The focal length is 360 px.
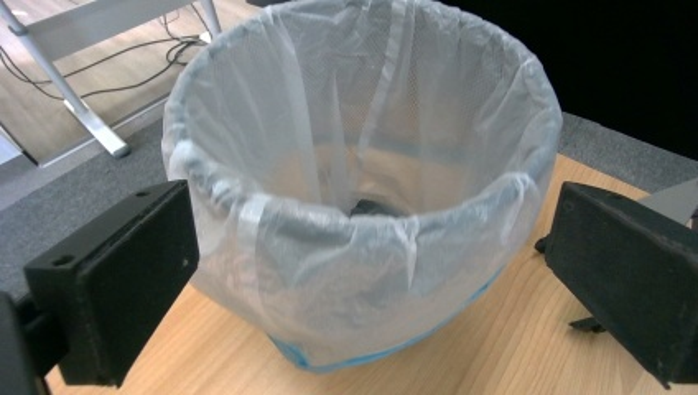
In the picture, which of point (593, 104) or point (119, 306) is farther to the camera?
point (593, 104)

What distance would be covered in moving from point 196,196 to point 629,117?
4.685 ft

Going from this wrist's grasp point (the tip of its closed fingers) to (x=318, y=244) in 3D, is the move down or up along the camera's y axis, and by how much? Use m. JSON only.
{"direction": "down", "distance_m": 0.018}

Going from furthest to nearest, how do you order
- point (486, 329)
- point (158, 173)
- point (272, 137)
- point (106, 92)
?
point (106, 92) → point (158, 173) → point (486, 329) → point (272, 137)

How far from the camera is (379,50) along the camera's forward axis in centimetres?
31.8

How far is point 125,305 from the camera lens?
0.068 meters

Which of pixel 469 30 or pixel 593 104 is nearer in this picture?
pixel 469 30

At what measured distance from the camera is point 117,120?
1608 mm

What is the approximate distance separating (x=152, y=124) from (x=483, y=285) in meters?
1.735

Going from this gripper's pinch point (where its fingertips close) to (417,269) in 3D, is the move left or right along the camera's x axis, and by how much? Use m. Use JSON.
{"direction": "right", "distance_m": 0.019}

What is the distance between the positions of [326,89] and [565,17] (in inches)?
43.26

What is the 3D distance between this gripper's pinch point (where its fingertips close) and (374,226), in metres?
0.044

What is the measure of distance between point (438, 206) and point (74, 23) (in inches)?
68.87

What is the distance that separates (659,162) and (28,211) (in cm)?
237.9

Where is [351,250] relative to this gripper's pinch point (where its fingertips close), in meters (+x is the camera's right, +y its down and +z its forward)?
(-0.009, 0.021, 0.040)

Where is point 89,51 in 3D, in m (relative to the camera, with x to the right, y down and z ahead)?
(-1.444, -0.813, 1.972)

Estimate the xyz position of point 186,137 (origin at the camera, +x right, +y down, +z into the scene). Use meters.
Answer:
(-0.090, -0.034, 0.198)

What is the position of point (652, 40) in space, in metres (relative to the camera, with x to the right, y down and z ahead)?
(0.858, -0.446, 1.003)

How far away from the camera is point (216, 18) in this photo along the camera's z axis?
5.988ft

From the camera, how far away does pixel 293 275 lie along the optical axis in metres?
0.158

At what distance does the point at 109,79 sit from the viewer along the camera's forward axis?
1.807m

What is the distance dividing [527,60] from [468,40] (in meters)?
0.054

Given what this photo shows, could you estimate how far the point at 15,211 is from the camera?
4.319ft

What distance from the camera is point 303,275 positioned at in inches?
6.19

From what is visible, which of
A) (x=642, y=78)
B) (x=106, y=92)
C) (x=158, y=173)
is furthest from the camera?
(x=106, y=92)

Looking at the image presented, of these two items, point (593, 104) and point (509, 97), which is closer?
point (509, 97)

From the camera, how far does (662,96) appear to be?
1.087 metres
